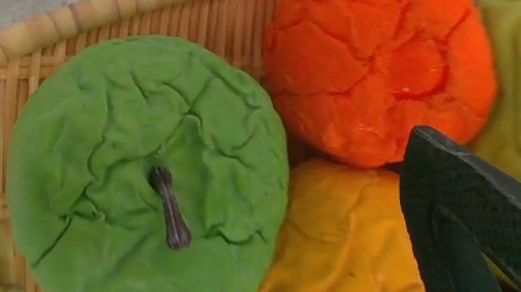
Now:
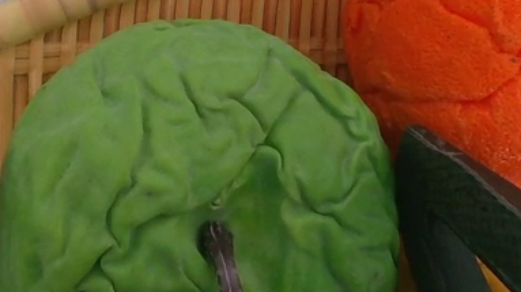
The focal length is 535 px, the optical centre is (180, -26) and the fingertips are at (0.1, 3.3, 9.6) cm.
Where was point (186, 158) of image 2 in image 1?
[136, 123]
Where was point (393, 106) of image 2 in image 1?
[292, 99]
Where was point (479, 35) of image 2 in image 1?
[343, 48]
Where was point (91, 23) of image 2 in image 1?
[77, 41]
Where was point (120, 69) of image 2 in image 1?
[90, 71]
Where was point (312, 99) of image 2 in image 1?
[220, 83]
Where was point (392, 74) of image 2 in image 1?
[291, 77]
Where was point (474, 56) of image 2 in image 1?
[339, 62]
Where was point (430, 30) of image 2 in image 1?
[313, 46]
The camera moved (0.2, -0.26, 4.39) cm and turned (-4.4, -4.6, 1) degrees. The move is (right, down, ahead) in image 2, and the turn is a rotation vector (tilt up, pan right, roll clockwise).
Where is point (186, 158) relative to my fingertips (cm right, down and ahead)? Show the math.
Match in image 1: (136, 123)
Lens distortion: small
Without the rotation = (136, 123) rotated by (4.4, 4.6, -1) degrees = (182, 80)
Parallax in y = 80 - 158 = -78 px
Pixels from centre = 80 - (-26) = 106 px
Depth = (focal length * move down - pixels from centre * move ahead) / parallax = (535 * (-0.26) - 106 * 4.39) / (-78) = (-139.1 - 465.34) / (-78) = -604.44 / (-78) = 7.7 cm
Right of the camera = (x - centre x) * depth / focal length = (186 - 180) * 7.7 / 535 = 0.1 cm
Down from the camera = (y - centre y) * depth / focal length = (158 - (-26)) * 7.7 / 535 = 2.6 cm
Offset = (right, down, depth) - fingertips = (0.1, 2.6, 7.7) - (0.1, 3.3, 9.6) = (0.0, -0.7, -1.9) cm
Would the fingertips close on that exact spot? maybe
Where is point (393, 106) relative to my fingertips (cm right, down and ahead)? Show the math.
Match in image 1: (292, 99)
Lens distortion: small
Without the rotation = (292, 99) rotated by (4.4, 4.6, -1) degrees = (338, 56)
Parallax in x = 338 - 393 = -55 px
Pixels from centre = 338 - 180 = 158 px
Depth = (focal length * move right - pixels from centre * move ahead) / parallax = (535 * 0.2 - 158 * 4.39) / (-55) = (107 - 693.62) / (-55) = -586.62 / (-55) = 10.7 cm
Right of the camera = (x - centre x) * depth / focal length = (393 - 180) * 10.7 / 535 = 4.3 cm
Down from the camera = (y - centre y) * depth / focal length = (106 - (-26)) * 10.7 / 535 = 2.6 cm
Offset = (right, down, depth) - fingertips = (4.3, 2.6, 10.7) - (0.1, 3.3, 9.6) = (4.2, -0.7, 1.1) cm
Would the fingertips close on that exact spot? maybe
